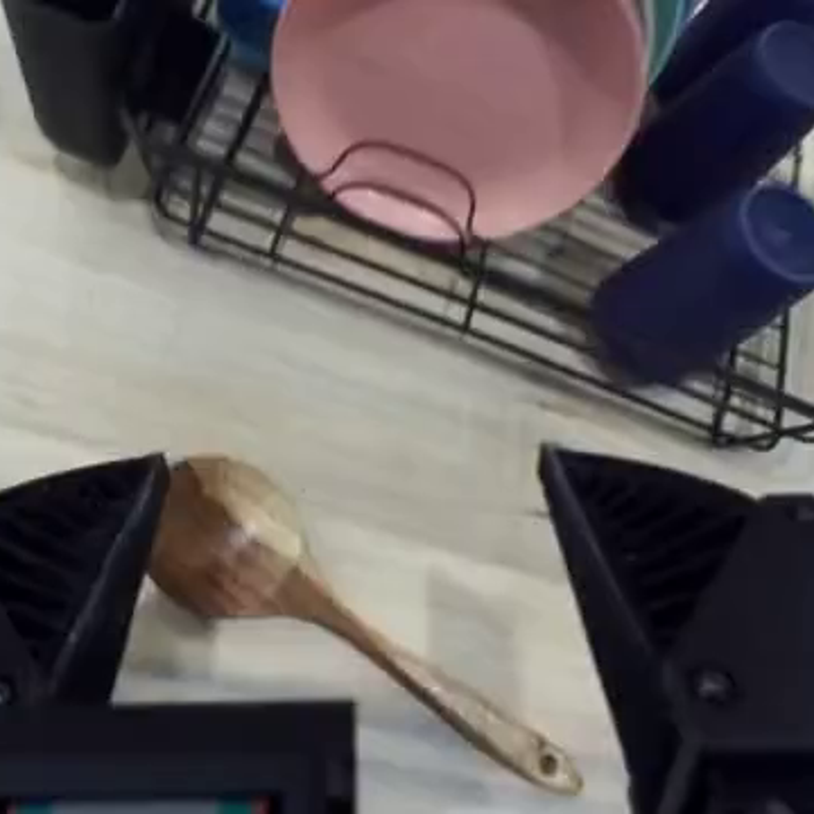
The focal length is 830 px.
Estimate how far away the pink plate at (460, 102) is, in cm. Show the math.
Actual size: about 17.3 cm
Edges: (281, 119), (636, 119)
Size in pixels = 636 - 281 = 355 px
Distance = focal length * actual size / size in pixels = 830 * 17.3 / 355 = 40.4 cm
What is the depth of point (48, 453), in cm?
38.1
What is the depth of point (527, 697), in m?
0.40
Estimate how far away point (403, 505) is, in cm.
41.6
